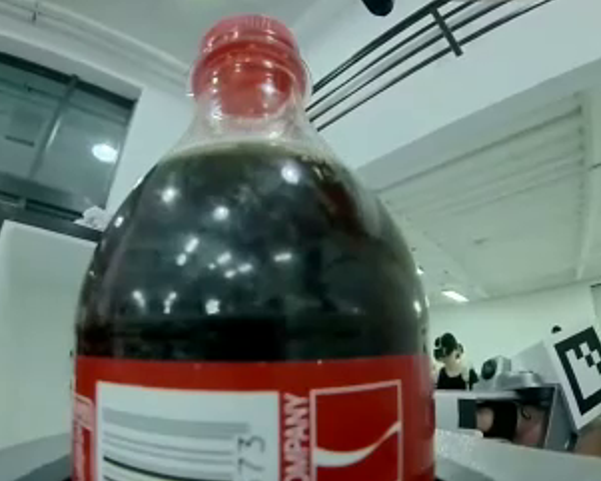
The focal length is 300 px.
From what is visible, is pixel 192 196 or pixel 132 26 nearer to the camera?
pixel 192 196

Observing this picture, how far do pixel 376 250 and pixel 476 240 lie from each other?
3.95 metres

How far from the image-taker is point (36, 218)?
0.32 m

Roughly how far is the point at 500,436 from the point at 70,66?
4.45 metres

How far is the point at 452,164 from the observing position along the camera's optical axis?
7.481 feet

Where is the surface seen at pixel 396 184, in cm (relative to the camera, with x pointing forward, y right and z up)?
(253.4, 80.5, 47.4)

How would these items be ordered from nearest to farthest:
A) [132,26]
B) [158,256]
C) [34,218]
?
[158,256] → [34,218] → [132,26]

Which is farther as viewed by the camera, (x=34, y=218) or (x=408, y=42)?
(x=408, y=42)

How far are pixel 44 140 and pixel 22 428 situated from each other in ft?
11.27

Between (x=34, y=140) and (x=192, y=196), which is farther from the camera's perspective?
(x=34, y=140)

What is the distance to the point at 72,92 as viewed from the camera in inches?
112.73

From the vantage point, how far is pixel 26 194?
2253mm

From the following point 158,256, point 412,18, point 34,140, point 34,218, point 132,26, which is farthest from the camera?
point 132,26

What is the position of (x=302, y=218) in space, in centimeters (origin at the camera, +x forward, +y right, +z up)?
(6.5, 0.0, 0.5)

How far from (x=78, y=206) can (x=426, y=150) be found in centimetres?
319.7

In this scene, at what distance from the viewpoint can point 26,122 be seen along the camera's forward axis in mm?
2423

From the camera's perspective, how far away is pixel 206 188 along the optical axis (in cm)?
6.7

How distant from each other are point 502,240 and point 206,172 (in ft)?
13.55

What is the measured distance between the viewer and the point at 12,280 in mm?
363

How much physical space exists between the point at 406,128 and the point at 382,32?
97.2 cm

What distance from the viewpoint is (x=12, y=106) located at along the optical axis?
2347 millimetres

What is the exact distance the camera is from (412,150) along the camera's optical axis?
211.5 centimetres

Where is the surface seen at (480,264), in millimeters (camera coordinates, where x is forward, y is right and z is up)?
(4009, 2525, -284)
